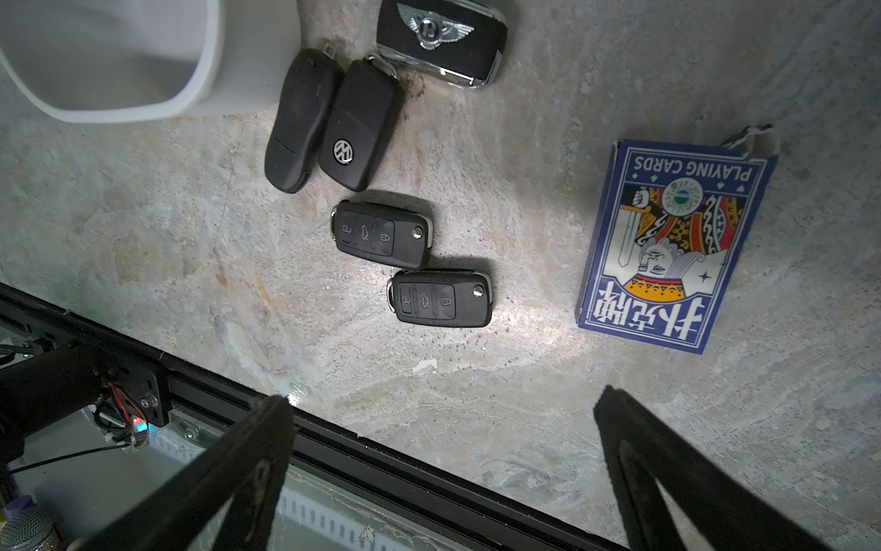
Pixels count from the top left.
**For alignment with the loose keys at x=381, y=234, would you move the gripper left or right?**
left

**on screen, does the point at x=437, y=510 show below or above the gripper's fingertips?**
below

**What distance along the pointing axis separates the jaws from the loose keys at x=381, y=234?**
11.8 centimeters

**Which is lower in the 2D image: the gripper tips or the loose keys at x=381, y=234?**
the gripper tips

